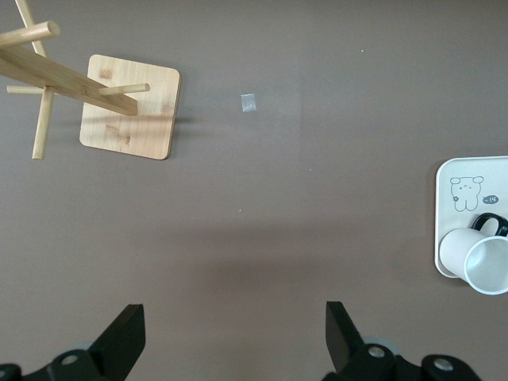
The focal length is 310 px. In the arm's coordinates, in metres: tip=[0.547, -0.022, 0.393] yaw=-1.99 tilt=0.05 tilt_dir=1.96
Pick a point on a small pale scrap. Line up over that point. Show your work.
Small pale scrap: at (248, 98)
Going straight down, the gripper lands at: (258, 201)
Error right in the image: about -0.014 m
Error up in the image: about 0.182 m
Image right, in the arm's axes = (cos(yaw), sin(yaw)) = (cos(-1.99), sin(-1.99)) = (-0.407, -0.913)
Image up, in the arm's axes = (-sin(yaw), cos(yaw)) = (0.913, -0.407)
Move = error right * image right + error up * image up = -0.014 * (-0.407, -0.913) + 0.182 * (0.913, -0.407) = (0.172, -0.061) m
Target = tip + move = (0.547, -0.022) + (0.172, -0.061) = (0.719, -0.083) m
Distance to move = sqrt(0.172^2 + (-0.061)^2) = 0.182 m
Lined up before moving (within 0.02 m)? 0.182 >= 0.02, so no
